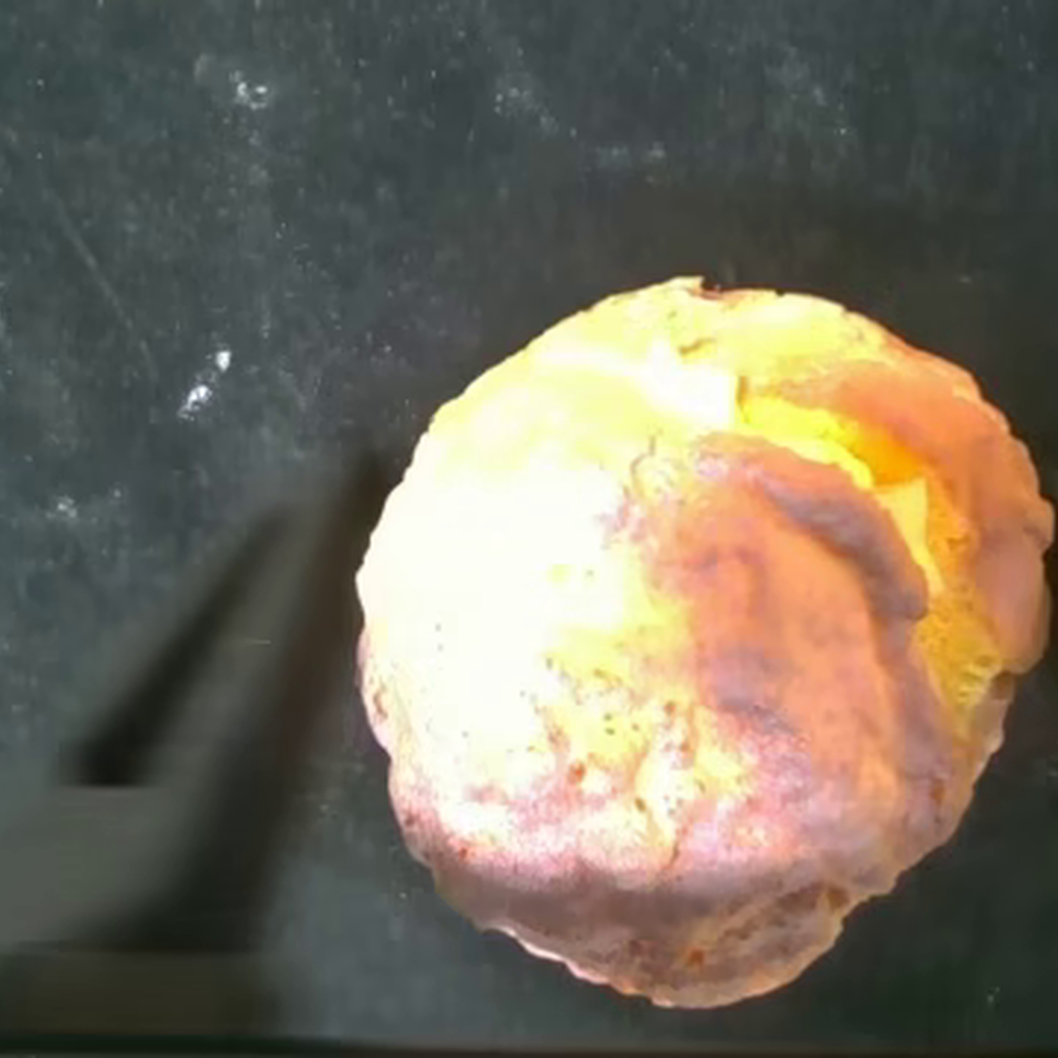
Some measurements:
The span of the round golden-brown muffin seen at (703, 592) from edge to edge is 6 cm.
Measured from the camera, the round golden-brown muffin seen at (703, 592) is 8 cm away.
